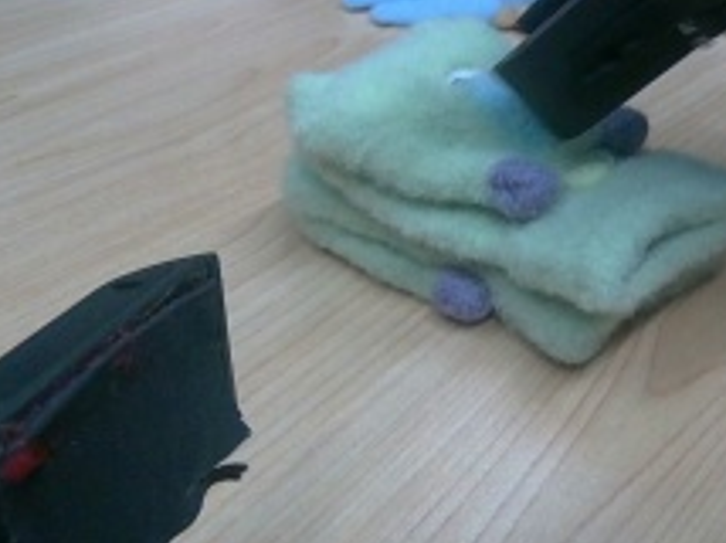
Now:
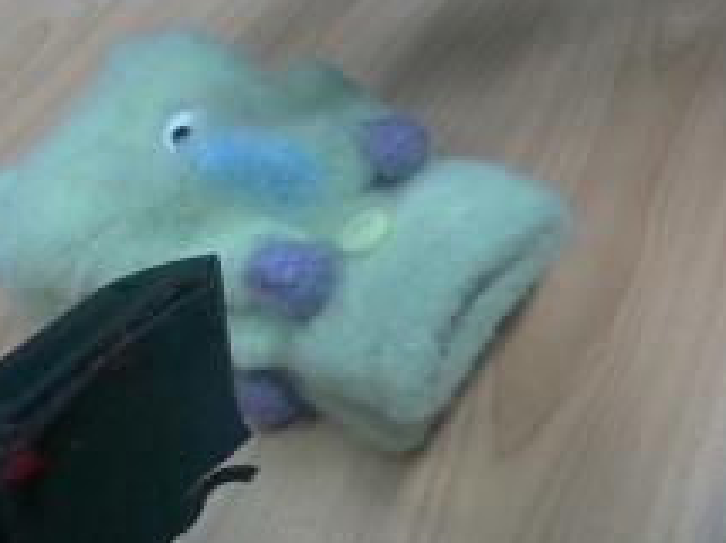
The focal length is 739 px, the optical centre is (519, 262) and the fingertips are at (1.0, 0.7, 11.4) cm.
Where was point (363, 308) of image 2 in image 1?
[578, 217]
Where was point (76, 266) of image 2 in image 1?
[366, 139]
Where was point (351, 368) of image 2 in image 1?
[558, 256]
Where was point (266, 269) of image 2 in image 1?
[509, 172]
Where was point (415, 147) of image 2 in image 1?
[638, 131]
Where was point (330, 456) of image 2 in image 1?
[504, 356]
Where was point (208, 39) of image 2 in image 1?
[491, 33]
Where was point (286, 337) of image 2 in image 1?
[504, 234]
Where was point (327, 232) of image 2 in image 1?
[557, 167]
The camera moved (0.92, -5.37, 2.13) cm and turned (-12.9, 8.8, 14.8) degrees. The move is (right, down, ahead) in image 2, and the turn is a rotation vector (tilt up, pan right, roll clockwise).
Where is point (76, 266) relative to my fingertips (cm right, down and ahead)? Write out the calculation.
In image 1: (366, 139)
Lens distortion: small
Corrected for the turn = (366, 139) rotated by (12.9, -8.8, -14.8) degrees = (177, 14)
Disparity in y = 14 - 266 = -252 px
Pixels from centre = 14 - 262 = -248 px
Depth = (focal length * move down - pixels from centre * move ahead) / disparity = (739 * (-5.37) - (-248) * 2.13) / (-252) = (-3968.43 - (-528.24)) / (-252) = -3440.19 / (-252) = 13.7 cm
Right of the camera = (x - centre x) * depth / focal length = (76 - 519) * 13.7 / 739 = -8.2 cm
Down from the camera = (y - centre y) * depth / focal length = (266 - 262) * 13.7 / 739 = 0.1 cm
From the fingertips = (right, down, depth) - fingertips = (-8.2, 0.1, 13.7) - (1.0, 0.7, 11.4) = (-9.2, -0.6, 2.3) cm
Between the fingers? no
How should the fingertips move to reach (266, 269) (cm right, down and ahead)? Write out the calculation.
In image 1: (509, 172)
Lens distortion: small
Corrected for the turn = (509, 172) rotated by (12.9, -8.8, -14.8) degrees = (344, 15)
Disparity in y = 15 - 269 = -254 px
Pixels from centre = 15 - 262 = -247 px
Depth = (focal length * move down - pixels from centre * move ahead) / disparity = (739 * (-5.37) - (-247) * 2.13) / (-254) = (-3968.43 - (-526.11)) / (-254) = -3442.32 / (-254) = 13.6 cm
Right of the camera = (x - centre x) * depth / focal length = (266 - 519) * 13.6 / 739 = -4.7 cm
Down from the camera = (y - centre y) * depth / focal length = (269 - 262) * 13.6 / 739 = 0.1 cm
From the fingertips = (right, down, depth) - fingertips = (-4.7, 0.1, 13.6) - (1.0, 0.7, 11.4) = (-5.7, -0.6, 2.2) cm
Between the fingers? no
